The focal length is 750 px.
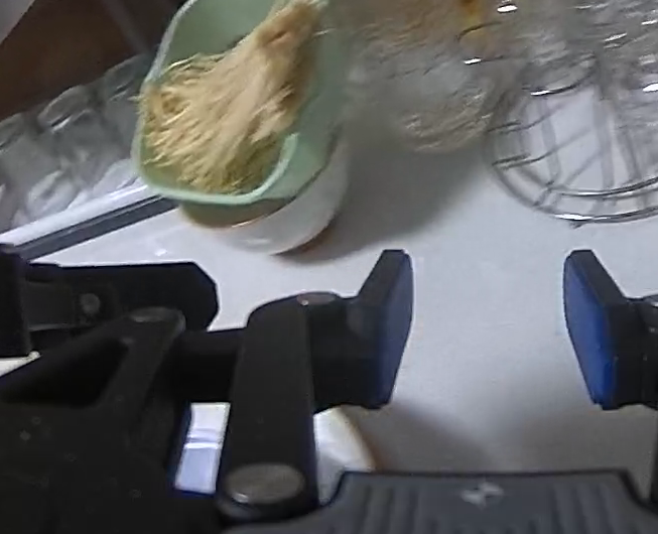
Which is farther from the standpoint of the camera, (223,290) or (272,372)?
(223,290)

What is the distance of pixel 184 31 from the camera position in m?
0.472

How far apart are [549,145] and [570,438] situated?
0.648 feet

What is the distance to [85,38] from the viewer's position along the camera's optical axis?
1.863 feet

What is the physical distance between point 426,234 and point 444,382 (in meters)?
0.106

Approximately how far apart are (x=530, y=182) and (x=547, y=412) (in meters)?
0.153

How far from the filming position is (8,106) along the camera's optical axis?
620 millimetres

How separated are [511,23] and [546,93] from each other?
0.071 meters

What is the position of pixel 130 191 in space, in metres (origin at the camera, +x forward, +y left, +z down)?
(0.585, 0.160, -0.054)

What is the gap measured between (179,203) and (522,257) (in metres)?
0.208

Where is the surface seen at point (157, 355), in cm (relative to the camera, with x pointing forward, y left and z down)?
(8.8, 2.1, 1.1)

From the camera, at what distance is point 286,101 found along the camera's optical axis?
37.6cm

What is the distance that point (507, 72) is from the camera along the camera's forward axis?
485 mm

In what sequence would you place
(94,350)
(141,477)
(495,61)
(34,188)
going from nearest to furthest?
(141,477) < (94,350) < (495,61) < (34,188)

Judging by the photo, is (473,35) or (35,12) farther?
(35,12)

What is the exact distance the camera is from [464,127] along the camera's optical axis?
0.476m

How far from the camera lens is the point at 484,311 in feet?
1.306

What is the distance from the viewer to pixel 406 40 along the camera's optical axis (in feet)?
1.399

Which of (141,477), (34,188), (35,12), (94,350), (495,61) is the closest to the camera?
(141,477)

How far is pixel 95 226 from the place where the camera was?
1.968 ft

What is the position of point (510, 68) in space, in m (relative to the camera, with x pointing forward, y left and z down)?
(0.485, -0.123, -0.135)

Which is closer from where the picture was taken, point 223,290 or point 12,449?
point 12,449

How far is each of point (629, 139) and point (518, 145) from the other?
0.240 ft
